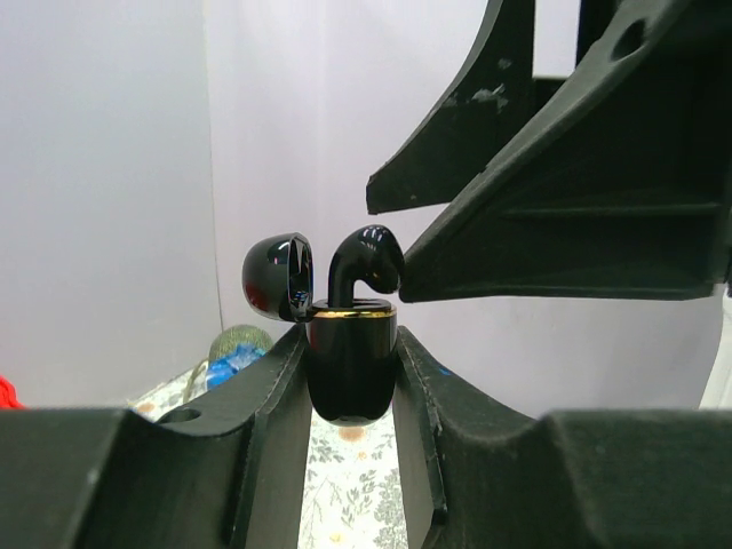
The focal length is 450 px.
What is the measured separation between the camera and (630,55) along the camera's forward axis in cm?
9.8

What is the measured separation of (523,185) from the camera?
0.383 ft

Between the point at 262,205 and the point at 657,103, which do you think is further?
the point at 262,205

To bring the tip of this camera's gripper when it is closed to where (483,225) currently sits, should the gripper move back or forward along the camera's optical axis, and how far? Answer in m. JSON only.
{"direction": "back", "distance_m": 0.028}

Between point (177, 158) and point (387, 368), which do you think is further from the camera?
point (177, 158)

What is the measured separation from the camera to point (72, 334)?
2.210ft

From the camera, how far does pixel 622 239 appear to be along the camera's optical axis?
0.398 ft

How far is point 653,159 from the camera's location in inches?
4.48

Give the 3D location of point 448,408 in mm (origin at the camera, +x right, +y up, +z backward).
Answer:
(16, -23, -78)

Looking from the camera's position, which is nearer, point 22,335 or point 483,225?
point 483,225

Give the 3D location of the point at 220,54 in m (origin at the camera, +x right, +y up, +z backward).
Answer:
(-0.244, 0.400, -0.793)

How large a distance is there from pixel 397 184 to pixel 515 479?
6.99 inches

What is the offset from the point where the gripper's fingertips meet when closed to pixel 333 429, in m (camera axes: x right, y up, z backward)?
(-0.036, -0.221, -0.560)

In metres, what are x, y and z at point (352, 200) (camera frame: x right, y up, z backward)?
(-0.007, 0.133, -0.765)

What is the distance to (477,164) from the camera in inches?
8.06

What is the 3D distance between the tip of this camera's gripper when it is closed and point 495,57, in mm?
132

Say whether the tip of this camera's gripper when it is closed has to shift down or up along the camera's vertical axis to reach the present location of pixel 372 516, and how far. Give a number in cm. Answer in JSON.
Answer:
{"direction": "down", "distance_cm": 27.5}

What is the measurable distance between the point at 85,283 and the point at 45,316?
73 millimetres

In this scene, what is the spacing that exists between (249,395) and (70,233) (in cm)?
69.8

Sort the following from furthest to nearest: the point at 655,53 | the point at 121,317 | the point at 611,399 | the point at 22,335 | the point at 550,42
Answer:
1. the point at 121,317
2. the point at 611,399
3. the point at 22,335
4. the point at 550,42
5. the point at 655,53

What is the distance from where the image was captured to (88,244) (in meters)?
0.678

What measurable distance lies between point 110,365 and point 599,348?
778mm

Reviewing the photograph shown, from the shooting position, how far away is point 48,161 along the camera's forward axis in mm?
608

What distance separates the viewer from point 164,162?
0.775 metres

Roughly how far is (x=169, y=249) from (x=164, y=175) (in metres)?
0.133

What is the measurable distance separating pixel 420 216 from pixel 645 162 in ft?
2.014

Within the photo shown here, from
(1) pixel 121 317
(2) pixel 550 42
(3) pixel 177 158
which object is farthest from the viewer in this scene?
(3) pixel 177 158
